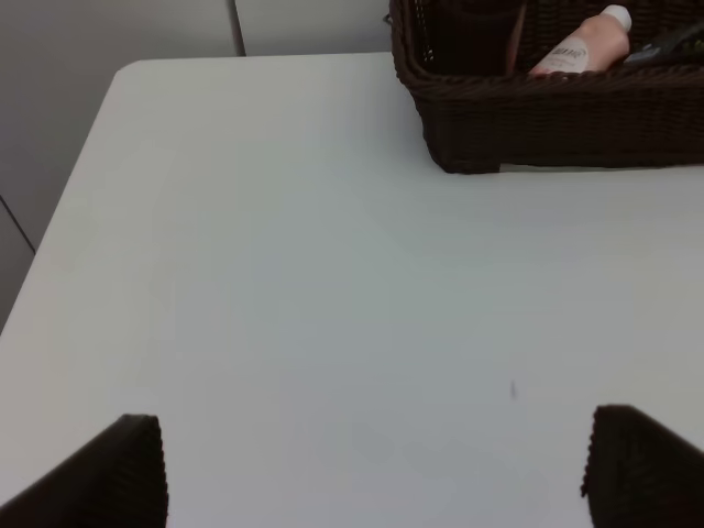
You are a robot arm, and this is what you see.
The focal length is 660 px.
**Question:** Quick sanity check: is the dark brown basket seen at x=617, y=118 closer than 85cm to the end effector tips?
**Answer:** yes

